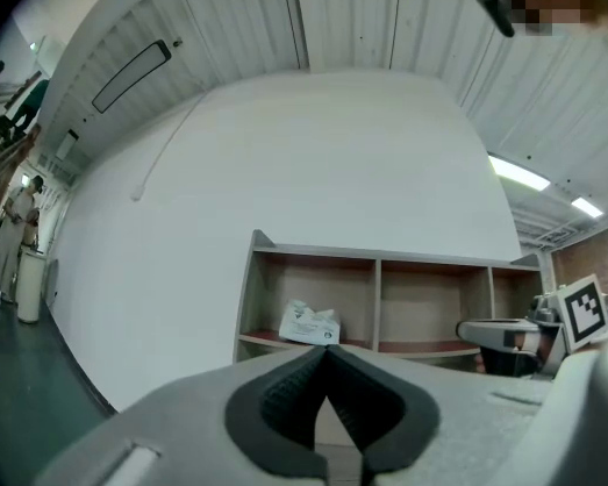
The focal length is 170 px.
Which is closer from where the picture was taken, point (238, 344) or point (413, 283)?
point (238, 344)

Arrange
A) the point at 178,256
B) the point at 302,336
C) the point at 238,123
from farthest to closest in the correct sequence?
the point at 238,123
the point at 178,256
the point at 302,336

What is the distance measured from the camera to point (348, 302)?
18.50 inches

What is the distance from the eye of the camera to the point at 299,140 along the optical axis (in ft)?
2.52

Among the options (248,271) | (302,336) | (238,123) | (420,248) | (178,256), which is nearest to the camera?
(302,336)

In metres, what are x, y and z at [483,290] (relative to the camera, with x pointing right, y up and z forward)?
(0.462, -0.112, 0.307)

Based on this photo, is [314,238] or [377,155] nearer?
[314,238]

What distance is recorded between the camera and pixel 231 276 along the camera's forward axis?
58.1 centimetres

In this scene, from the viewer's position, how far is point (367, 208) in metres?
0.58

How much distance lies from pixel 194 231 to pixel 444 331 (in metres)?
0.97

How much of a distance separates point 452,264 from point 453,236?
0.738 ft

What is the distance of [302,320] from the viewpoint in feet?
1.20

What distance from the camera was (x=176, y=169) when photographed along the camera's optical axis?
0.89m

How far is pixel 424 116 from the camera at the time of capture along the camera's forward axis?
72.9 cm

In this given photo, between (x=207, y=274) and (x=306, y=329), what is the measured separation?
44.1cm

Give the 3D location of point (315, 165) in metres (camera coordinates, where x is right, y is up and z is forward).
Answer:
(0.042, 0.314, 0.691)

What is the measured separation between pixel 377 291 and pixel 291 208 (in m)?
0.42

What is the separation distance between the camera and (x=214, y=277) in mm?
592

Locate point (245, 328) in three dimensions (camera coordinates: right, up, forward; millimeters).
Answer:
(-147, -205, 395)

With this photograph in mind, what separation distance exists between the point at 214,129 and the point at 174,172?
1.149 ft

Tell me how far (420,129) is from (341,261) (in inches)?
32.54

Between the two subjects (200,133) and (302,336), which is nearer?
(302,336)

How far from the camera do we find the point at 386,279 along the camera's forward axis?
47.1cm
